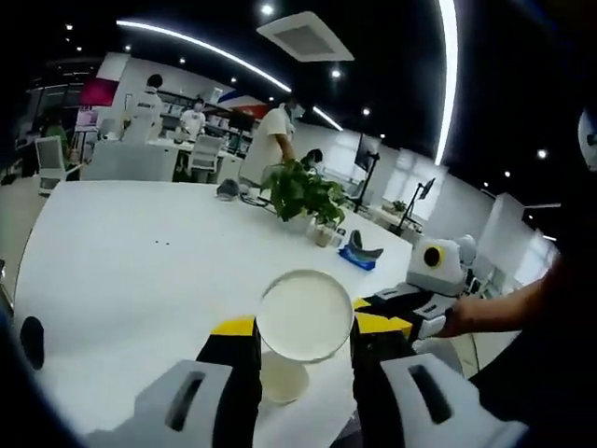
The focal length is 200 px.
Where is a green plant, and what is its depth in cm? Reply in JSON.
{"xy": [301, 191], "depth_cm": 77.9}
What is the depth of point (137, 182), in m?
0.71
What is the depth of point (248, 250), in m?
0.62
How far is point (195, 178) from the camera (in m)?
2.80
